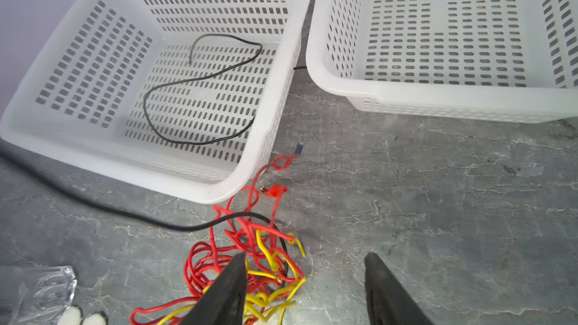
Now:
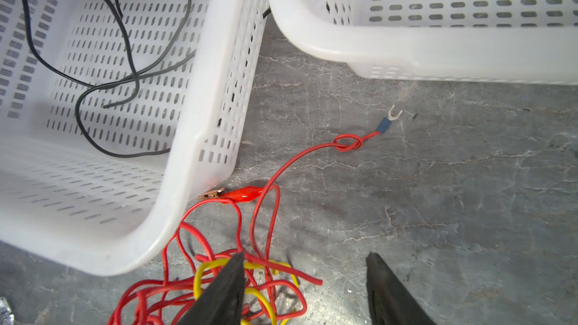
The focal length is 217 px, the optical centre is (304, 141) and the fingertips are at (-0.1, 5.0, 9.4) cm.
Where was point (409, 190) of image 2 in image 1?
[391, 188]
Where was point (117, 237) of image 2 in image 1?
[212, 184]
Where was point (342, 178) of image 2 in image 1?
[344, 179]
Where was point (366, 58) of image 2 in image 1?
[359, 95]
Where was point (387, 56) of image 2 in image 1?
[374, 95]
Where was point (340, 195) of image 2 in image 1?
[341, 191]
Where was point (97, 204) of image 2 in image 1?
[185, 174]
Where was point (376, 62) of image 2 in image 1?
[366, 99]
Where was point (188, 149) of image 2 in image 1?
[259, 137]
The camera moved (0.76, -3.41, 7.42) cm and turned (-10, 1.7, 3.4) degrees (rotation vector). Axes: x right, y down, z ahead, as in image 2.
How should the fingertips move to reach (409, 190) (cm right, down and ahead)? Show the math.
Match in image 1: (391, 188)
Lens distortion: small
Without the rotation = (391, 188) rotated by (10, -1.7, -3.4) degrees = (383, 144)
Shift in y = 144 - 190 = -46 px
Pixels from centre = 144 - 141 = 3 px
Depth = (focal length * move down - pixels from centre * move ahead) / shift = (217 * (-3.41) - 3 * 7.42) / (-46) = (-739.97 - 22.26) / (-46) = -762.23 / (-46) = 16.6 cm
Right of the camera ~ 8.0 cm
Down from the camera ~ 3.5 cm
Offset = (right, down, depth) - fingertips = (8.0, 3.5, 16.6) - (-0.1, 5.0, 9.4) = (8.1, -1.5, 7.2) cm
Between the fingers? no
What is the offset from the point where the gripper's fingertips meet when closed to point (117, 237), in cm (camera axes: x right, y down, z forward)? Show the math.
Match in image 1: (212, 184)
Lens distortion: small
Without the rotation = (212, 184) rotated by (10, -1.7, -3.4) degrees = (208, 151)
Shift in x = 208 - 117 = 91 px
Pixels from centre = 208 - 304 = -96 px
Depth = (focal length * move right - pixels from centre * move ahead) / shift = (217 * 0.76 - (-96) * 7.42) / 91 = (164.92 - (-712.32)) / 91 = 877.24 / 91 = 9.6 cm
Right of the camera ~ -8.3 cm
Down from the camera ~ 4.0 cm
Offset = (right, down, depth) - fingertips = (-8.3, 4.0, 9.6) - (-0.1, 5.0, 9.4) = (-8.2, -1.0, 0.2) cm
Between the fingers? no
